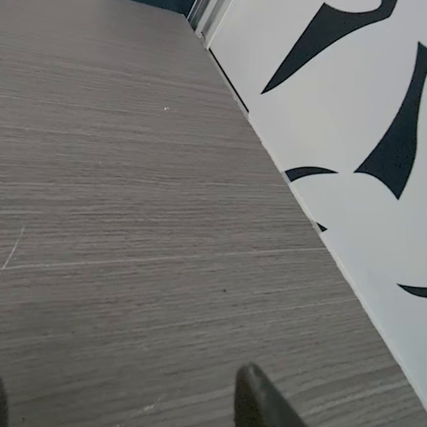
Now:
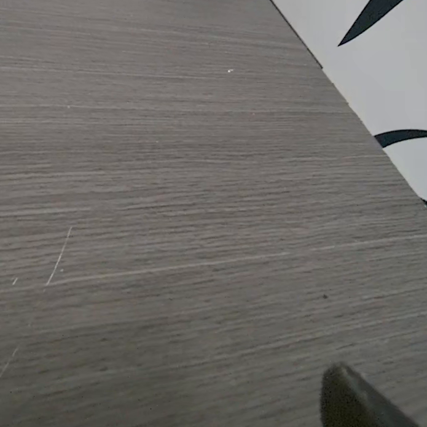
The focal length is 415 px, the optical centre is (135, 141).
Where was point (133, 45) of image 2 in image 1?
[85, 81]
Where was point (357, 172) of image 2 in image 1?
[262, 197]
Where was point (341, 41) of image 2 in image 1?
[263, 90]
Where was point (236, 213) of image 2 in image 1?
[160, 223]
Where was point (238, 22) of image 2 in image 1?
[177, 67]
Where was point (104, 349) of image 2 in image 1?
[46, 319]
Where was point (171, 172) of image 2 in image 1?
[109, 188]
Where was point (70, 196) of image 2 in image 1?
[24, 202]
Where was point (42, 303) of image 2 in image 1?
out of view
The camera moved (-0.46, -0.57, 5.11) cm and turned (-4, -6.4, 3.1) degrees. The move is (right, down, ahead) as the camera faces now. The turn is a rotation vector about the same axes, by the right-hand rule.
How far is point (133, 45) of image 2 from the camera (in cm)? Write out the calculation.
Match in image 1: (85, 81)
Lens distortion: small, but non-square pixels can throw off triangulation
Depth ≈ 29.8 cm
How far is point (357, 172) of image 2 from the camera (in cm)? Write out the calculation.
Match in image 1: (262, 197)
Lens distortion: small
With the camera's turn undone = (262, 197) rotated by (4, 6.4, -3.1) degrees = (316, 161)
Parallax in x = 316 − 357 = -41 px
Pixels from centre = 316 − 135 = 181 px
Depth = (focal length × move right − pixels from centre × move ahead) ÷ parallax = (415 × (-0.46) − 181 × 5.11) ÷ (-41) = (-190.9 − 924.91) ÷ (-41) = -1115.81 ÷ (-41) = 27.2 cm
